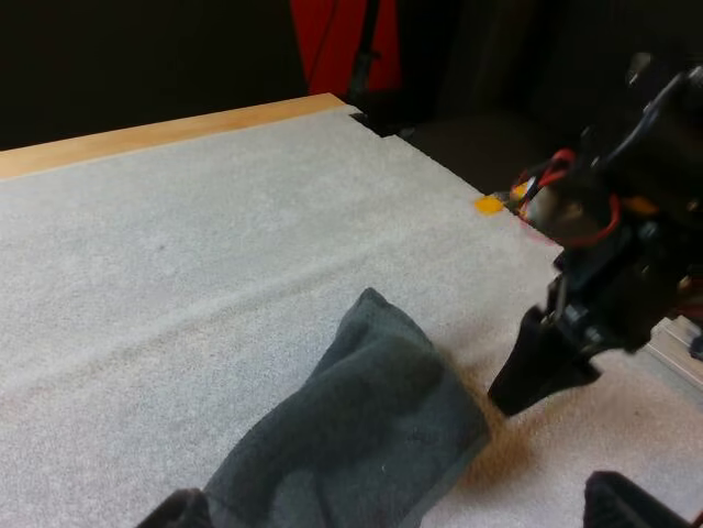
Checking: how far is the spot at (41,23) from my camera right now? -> 1060 mm
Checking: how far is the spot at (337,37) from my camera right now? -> 1525 mm
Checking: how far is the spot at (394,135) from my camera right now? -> 905 mm
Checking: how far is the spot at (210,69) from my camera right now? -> 1336 mm
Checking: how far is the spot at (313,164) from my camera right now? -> 794 mm
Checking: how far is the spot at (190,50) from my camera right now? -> 1282 mm
